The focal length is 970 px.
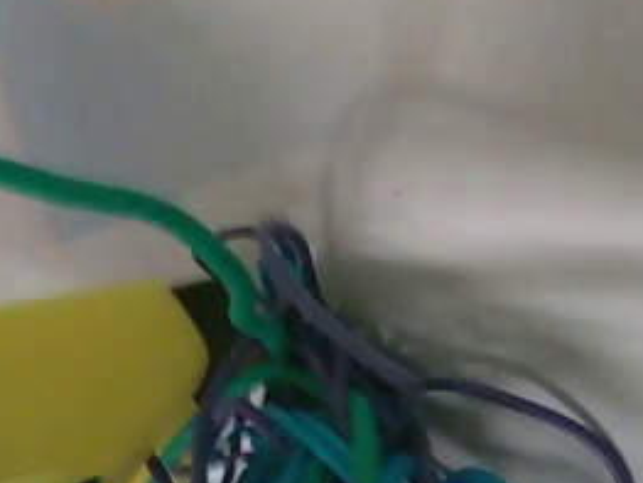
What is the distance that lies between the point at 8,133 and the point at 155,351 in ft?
0.471

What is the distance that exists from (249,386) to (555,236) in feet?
0.162

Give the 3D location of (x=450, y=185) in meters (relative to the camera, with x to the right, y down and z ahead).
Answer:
(0.016, -0.007, 0.120)

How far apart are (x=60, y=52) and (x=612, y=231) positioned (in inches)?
5.58

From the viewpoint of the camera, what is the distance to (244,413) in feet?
0.442

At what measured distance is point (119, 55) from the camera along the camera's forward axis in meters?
0.185

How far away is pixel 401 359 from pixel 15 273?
0.618 feet

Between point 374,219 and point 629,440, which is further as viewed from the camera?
point 374,219

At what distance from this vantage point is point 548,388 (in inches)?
4.72

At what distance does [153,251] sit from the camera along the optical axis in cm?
20.7

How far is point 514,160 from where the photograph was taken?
0.109 meters

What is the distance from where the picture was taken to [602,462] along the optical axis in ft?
0.382

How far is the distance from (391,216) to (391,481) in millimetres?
35

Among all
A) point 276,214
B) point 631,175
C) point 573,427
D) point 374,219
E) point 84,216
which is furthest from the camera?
point 84,216

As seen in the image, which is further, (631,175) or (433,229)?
(433,229)

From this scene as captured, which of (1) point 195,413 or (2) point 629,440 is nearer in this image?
(2) point 629,440

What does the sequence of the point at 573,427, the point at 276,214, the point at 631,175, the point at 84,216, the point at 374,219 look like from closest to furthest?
the point at 631,175
the point at 573,427
the point at 374,219
the point at 276,214
the point at 84,216

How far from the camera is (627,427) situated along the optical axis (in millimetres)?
111

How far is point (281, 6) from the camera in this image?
0.136 metres

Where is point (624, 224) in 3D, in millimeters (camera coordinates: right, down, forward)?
(32, -2, 99)

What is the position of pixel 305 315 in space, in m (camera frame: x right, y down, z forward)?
(-0.002, 0.010, 0.139)

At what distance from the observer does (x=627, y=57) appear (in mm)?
90

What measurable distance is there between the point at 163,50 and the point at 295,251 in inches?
1.76
